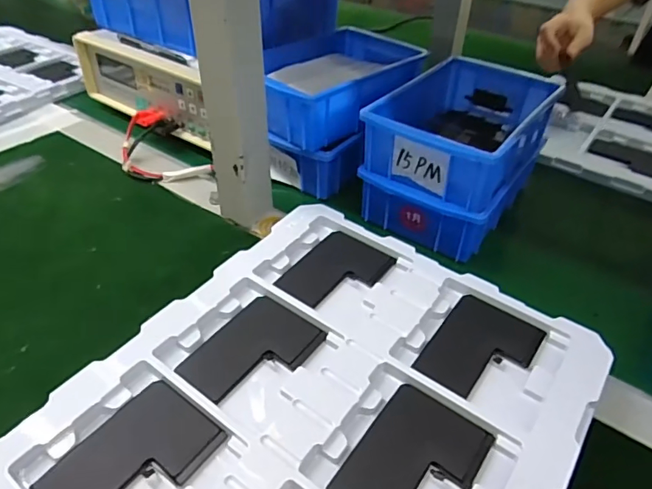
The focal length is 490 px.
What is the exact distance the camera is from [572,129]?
0.702 metres

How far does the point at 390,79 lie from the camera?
1.725ft

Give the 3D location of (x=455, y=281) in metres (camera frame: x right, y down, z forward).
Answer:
(0.105, 0.030, 0.392)

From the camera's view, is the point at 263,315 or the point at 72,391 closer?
the point at 72,391

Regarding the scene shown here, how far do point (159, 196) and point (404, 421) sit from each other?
373 millimetres

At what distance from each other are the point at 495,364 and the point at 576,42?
0.577 metres

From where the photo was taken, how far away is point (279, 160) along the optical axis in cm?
55.5

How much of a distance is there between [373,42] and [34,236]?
0.447m

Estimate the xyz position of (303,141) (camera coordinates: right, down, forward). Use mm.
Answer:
(-23, -105, 493)

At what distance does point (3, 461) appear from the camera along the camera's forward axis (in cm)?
27.6

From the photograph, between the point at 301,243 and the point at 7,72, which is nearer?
the point at 301,243

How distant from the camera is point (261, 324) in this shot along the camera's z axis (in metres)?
0.366

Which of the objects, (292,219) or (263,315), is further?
(292,219)

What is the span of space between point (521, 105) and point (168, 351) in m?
0.452

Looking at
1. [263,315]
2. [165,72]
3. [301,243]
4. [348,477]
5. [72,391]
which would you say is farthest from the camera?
[165,72]

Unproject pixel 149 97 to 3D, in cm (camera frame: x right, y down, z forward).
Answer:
(-22.8, -19.1, 63.1)

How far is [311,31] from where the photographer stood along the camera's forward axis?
25.03 inches

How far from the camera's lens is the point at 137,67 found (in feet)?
1.999

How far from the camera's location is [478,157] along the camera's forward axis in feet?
1.306

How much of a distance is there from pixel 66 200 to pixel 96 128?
191mm

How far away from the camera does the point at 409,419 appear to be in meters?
0.309

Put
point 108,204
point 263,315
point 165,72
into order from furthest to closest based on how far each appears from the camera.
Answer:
1. point 165,72
2. point 108,204
3. point 263,315

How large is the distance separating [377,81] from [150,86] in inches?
11.70
